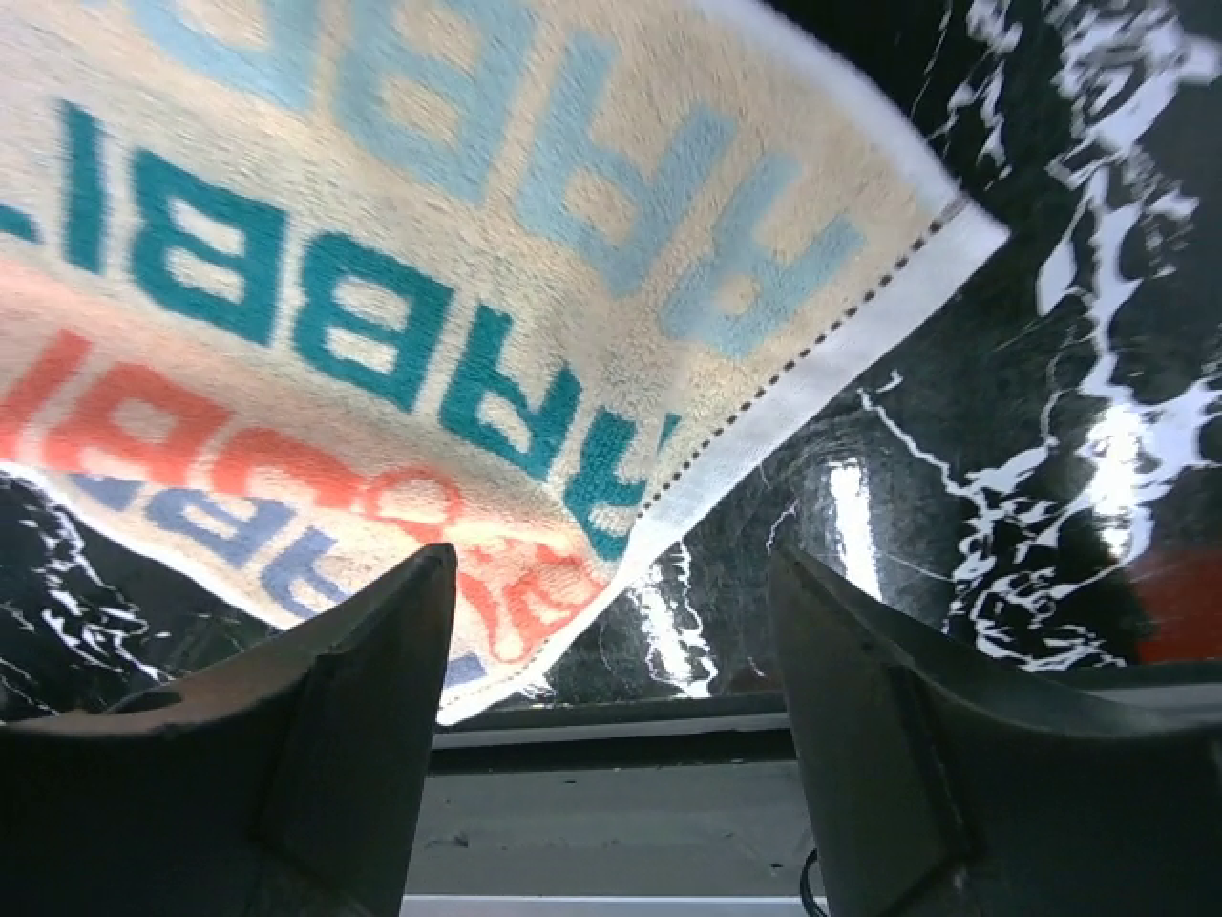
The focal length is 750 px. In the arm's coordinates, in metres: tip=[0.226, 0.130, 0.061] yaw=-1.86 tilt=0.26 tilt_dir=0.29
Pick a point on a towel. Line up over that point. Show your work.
Towel: at (375, 277)
Going straight down, the gripper lands at: (636, 438)
Error right in the image ≈ -0.062 m
Error up in the image ≈ 0.036 m
Image right, in the arm's axes = (cos(yaw), sin(yaw)) = (cos(-1.86), sin(-1.86)) = (-0.285, -0.958)
Image up, in the arm's axes = (-sin(yaw), cos(yaw)) = (0.958, -0.285)
Move = error right × image right + error up × image up = -0.062 × (-0.285, -0.958) + 0.036 × (0.958, -0.285) = (0.052, 0.049) m
Goal = tip + move = (0.226, 0.130) + (0.052, 0.049) = (0.278, 0.179) m
Length of the move = √(0.052² + 0.049²) = 0.071 m
Lined up before the move (within 0.02 m)? 0.071 ≥ 0.02, so no
